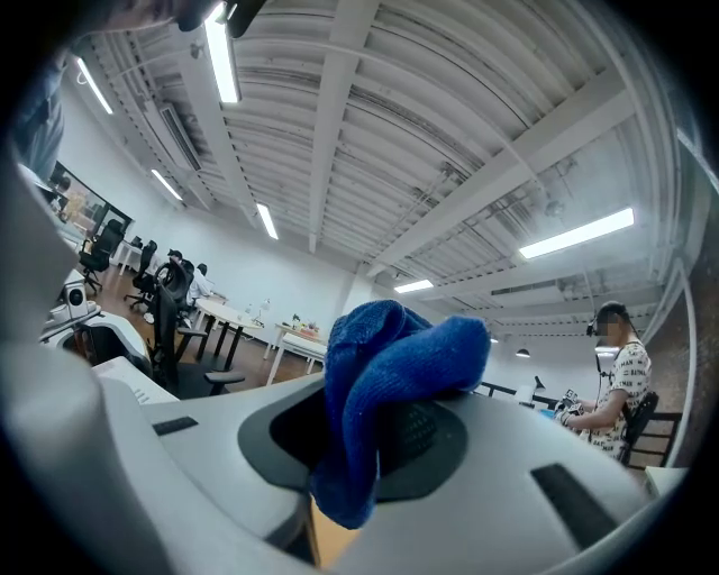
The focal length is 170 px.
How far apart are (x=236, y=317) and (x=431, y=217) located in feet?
9.084

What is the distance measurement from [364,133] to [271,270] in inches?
130.19

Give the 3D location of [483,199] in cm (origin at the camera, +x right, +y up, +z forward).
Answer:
(115.7, 80.5, 126.1)

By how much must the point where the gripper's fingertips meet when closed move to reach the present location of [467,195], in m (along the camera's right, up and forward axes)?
(1.067, 0.929, 1.259)

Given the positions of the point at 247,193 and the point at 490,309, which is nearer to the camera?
the point at 247,193

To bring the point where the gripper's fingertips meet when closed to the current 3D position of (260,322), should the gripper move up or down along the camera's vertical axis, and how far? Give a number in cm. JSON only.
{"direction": "down", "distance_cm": 44.3}

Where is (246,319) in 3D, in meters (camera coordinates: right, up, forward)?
(-1.444, -0.431, 1.942)

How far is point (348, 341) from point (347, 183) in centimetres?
244.9

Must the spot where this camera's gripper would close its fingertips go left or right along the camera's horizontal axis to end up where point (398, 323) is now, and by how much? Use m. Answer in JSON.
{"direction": "right", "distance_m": 0.029}

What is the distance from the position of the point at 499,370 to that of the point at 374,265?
4.115 metres

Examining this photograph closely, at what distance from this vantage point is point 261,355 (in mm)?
2839

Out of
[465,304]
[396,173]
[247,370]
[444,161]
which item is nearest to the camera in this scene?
[444,161]

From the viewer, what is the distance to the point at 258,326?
200.3 centimetres

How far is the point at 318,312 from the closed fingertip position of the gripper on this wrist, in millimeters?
3892

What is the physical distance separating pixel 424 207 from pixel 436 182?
42.5cm

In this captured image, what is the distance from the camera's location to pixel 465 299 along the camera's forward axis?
12.610 feet

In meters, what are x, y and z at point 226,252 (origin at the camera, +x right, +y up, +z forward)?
(-3.131, 0.808, 3.394)

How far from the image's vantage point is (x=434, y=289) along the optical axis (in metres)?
4.034

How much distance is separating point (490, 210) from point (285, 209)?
3486 millimetres

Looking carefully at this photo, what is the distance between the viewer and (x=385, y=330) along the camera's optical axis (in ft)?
0.294

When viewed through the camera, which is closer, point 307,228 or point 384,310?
point 384,310

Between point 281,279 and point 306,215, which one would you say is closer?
point 306,215

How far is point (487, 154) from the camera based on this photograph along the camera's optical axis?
3.603 ft

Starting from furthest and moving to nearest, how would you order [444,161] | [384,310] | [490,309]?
[490,309] > [444,161] > [384,310]

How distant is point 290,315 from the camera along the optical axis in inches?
145.07

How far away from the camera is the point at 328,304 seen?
154.25 inches

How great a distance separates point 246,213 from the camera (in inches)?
126.70
